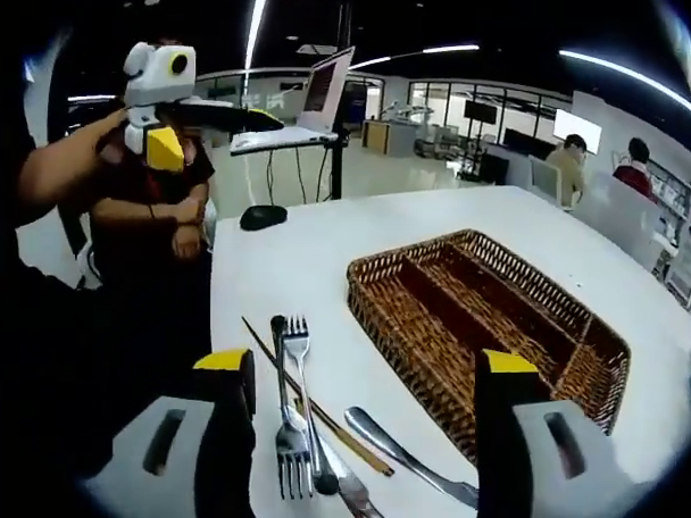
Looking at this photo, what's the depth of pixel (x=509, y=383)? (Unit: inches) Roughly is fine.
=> 3
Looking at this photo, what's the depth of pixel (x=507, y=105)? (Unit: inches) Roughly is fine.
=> 134
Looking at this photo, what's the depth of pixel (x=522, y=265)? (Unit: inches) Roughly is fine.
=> 12
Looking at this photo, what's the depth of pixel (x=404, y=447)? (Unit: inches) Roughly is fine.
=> 6
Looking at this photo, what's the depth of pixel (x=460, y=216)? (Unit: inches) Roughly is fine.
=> 21
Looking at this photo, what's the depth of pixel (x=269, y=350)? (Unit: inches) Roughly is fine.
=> 9
